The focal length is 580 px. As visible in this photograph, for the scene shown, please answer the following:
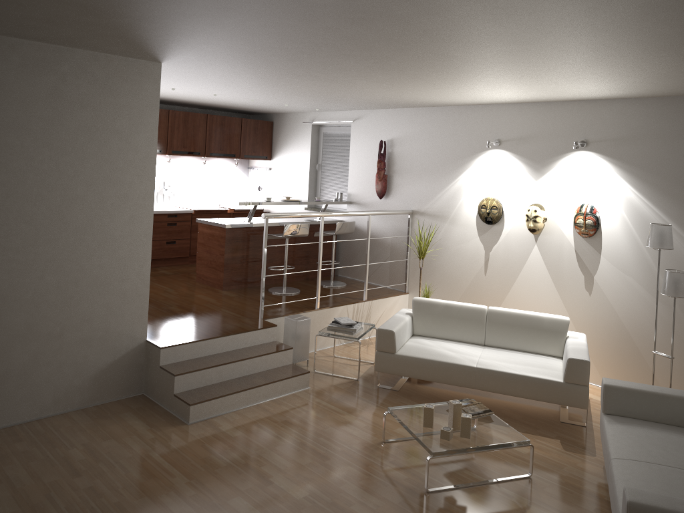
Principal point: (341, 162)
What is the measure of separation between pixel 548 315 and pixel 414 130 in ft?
9.56

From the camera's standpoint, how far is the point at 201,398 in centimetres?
454

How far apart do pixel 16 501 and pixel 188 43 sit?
116 inches

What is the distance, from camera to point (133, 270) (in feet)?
15.9

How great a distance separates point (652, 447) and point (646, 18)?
2.56 m

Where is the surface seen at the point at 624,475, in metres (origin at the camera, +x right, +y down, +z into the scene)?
(1.56, 1.72, 3.22)

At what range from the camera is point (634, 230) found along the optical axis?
217 inches

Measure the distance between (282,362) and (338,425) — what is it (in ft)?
3.25

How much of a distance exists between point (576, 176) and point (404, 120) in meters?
2.37

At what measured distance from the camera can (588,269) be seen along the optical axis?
5.81m

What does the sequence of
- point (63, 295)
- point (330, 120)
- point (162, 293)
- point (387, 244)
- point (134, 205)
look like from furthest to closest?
point (330, 120)
point (387, 244)
point (162, 293)
point (134, 205)
point (63, 295)

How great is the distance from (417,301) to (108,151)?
3203mm

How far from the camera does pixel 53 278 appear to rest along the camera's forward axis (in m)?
4.41

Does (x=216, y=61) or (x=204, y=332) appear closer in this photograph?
(x=216, y=61)

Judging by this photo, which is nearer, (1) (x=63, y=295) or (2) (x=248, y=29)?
(2) (x=248, y=29)

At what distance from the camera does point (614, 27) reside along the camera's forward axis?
3037 millimetres

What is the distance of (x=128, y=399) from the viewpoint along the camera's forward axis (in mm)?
4817

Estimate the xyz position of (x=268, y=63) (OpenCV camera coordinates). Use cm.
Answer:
(-59, -80, 471)

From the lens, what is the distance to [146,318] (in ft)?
16.2

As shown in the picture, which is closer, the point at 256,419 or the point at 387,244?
the point at 256,419

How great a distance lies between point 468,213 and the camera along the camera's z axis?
682 cm

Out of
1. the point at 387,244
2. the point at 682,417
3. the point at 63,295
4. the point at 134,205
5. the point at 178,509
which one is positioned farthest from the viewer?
the point at 387,244

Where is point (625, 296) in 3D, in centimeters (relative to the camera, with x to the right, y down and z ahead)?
(269, 127, 554)
